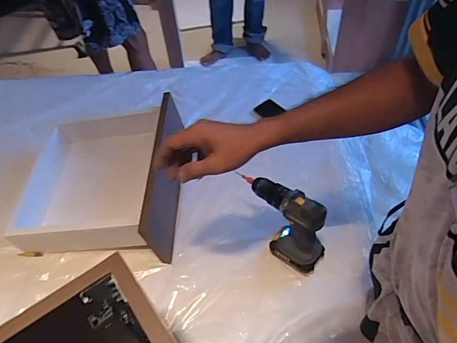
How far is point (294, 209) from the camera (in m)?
0.770
